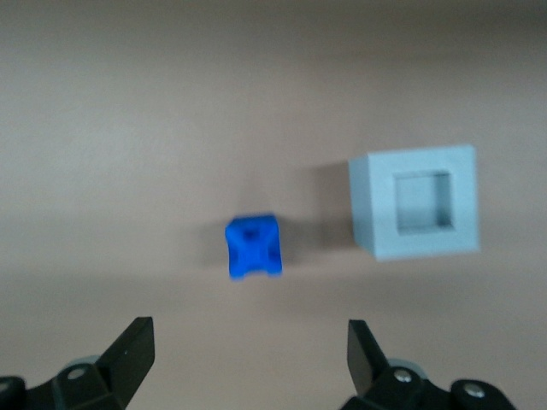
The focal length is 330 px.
> The surface at column 110, row 288 is how far from the camera (m)?
0.356 meters
> The surface at column 351, row 166 is how far from the camera (m)?
0.341 meters
> In three-dimensional space, how far apart are the surface at column 348, row 174 and the surface at column 209, row 238 (m)?
0.164 meters
